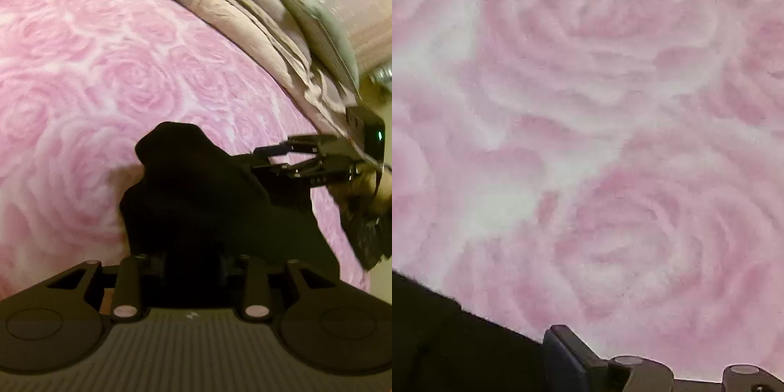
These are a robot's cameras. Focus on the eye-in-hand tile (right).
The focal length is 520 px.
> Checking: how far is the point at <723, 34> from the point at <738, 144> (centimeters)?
5.4 centimeters
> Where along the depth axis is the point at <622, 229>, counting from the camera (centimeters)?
17.5 centimeters
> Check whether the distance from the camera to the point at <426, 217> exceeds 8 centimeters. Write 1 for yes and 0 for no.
1
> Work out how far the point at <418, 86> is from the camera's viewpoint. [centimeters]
19.6 centimeters
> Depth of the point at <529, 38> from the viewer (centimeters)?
20.8 centimeters
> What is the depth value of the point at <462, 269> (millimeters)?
166 millimeters
